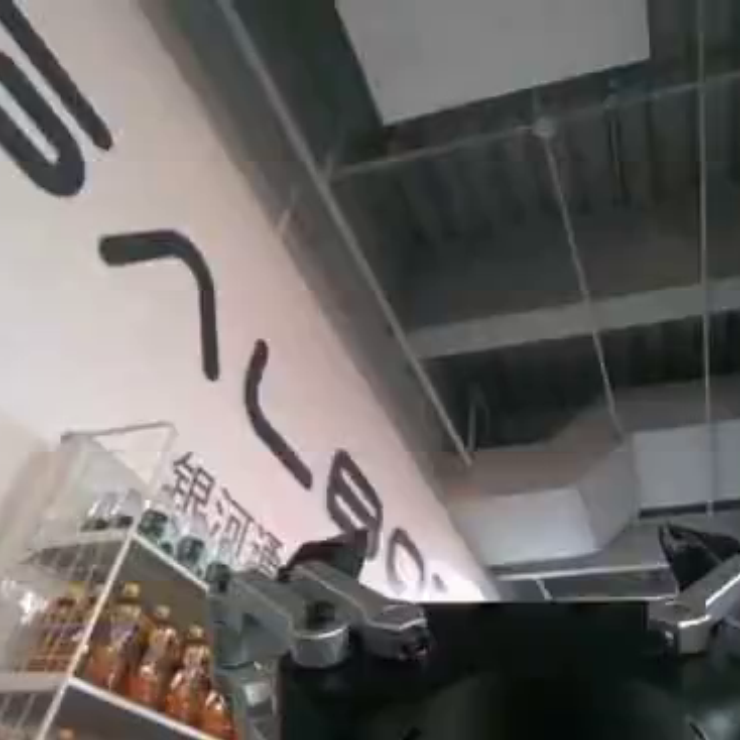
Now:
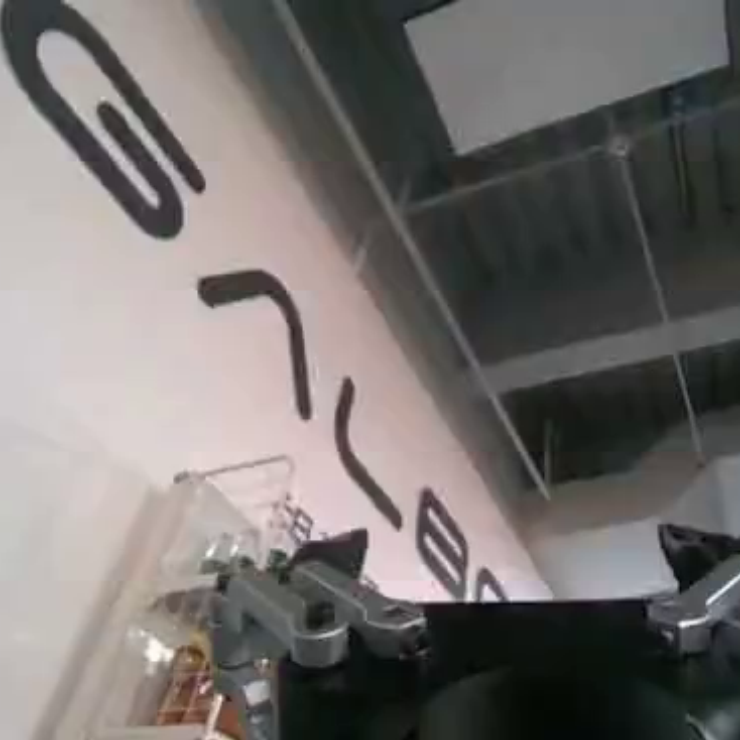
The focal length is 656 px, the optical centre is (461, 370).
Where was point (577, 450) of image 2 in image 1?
[500, 418]
